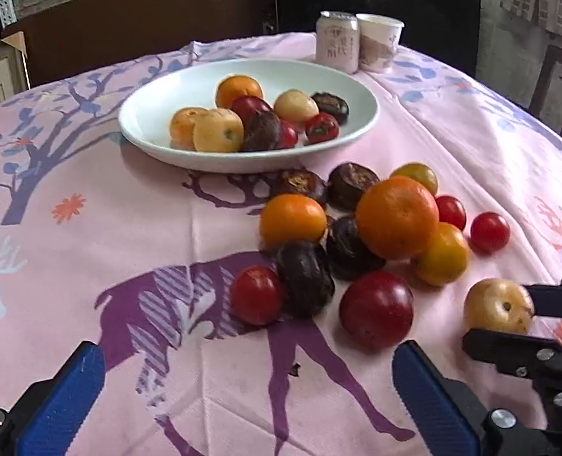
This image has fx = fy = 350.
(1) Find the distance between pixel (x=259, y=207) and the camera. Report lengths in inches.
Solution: About 9.9 in.
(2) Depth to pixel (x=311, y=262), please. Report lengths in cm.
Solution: About 17.4 cm.
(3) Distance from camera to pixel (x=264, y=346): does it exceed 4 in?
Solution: Yes.
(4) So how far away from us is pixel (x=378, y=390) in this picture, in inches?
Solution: About 6.1 in.
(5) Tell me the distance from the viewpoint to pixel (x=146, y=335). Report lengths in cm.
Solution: About 17.3 cm.
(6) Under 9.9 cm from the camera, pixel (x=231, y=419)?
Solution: No.
